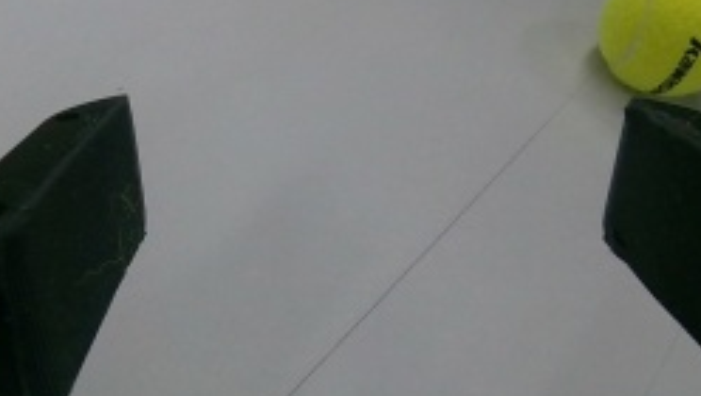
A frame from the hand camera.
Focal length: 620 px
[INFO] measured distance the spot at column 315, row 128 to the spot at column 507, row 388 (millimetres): 127
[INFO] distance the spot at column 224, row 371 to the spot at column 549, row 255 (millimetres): 134
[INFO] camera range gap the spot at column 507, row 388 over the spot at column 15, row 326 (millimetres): 140
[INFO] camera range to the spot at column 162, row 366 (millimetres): 194
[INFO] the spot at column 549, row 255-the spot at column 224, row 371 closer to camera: spot at column 224, row 371
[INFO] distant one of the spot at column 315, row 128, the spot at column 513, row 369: spot at column 315, row 128
